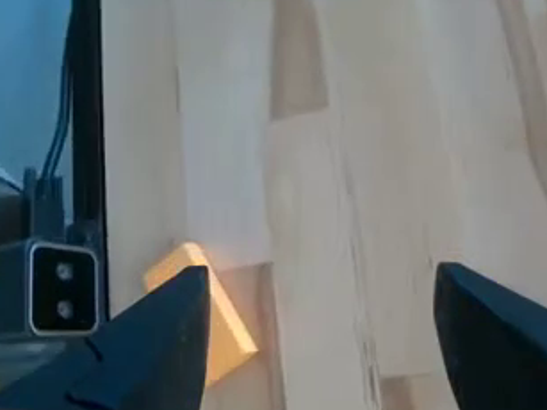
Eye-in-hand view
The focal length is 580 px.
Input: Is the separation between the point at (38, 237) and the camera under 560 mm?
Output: Yes
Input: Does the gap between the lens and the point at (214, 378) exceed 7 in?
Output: Yes
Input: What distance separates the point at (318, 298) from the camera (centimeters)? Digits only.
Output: 27
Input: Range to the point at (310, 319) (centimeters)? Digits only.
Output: 27
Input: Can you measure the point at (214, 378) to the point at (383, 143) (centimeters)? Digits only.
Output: 14
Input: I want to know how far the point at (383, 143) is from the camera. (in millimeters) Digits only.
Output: 267
